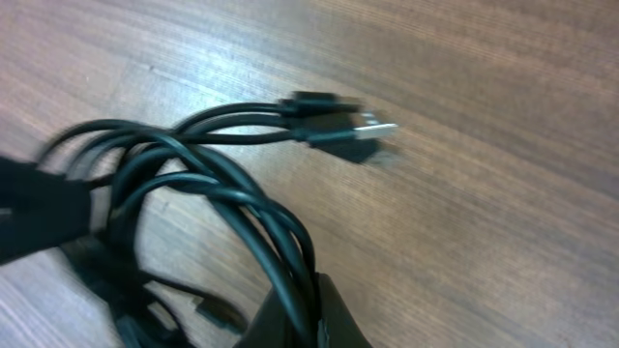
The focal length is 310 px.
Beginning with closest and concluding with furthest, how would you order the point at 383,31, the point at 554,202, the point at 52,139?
the point at 554,202 < the point at 383,31 < the point at 52,139

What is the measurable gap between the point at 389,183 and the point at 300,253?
0.14m

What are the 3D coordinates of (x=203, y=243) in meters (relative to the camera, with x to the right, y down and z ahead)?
(-0.077, 0.053, 0.236)

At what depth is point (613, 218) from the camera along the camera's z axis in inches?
7.11

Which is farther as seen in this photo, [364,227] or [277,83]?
[277,83]

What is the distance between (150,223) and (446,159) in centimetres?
22.6

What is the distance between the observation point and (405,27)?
0.745 feet

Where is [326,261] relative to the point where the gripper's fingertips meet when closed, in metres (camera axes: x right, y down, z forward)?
(0.014, 0.025, 0.119)

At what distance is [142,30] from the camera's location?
11.15 inches

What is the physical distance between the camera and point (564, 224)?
0.609 feet

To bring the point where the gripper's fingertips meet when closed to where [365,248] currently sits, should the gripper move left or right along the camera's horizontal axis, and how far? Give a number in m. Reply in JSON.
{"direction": "right", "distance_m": 0.039}

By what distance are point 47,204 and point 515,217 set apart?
9.04 inches

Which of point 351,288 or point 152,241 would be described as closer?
point 351,288

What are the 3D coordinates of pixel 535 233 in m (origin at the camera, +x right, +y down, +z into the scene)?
(0.139, 0.037, 0.188)

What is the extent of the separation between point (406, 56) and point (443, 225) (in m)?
0.12

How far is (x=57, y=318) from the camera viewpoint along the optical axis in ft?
0.83

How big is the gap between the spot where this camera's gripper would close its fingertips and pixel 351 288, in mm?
123

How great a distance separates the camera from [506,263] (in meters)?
0.19

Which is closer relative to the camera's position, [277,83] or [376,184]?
[376,184]

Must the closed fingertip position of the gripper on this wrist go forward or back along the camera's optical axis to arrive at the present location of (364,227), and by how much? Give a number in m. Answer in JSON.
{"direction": "forward", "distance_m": 0.117}

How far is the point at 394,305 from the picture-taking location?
0.20 metres

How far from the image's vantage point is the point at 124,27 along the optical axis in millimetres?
289

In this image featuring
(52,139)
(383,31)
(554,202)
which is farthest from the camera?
(52,139)

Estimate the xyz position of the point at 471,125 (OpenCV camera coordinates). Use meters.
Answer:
(0.109, -0.032, 0.206)

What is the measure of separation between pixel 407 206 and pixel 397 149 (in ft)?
0.13

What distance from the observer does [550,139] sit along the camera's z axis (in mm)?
194

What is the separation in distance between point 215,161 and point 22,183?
0.06 metres
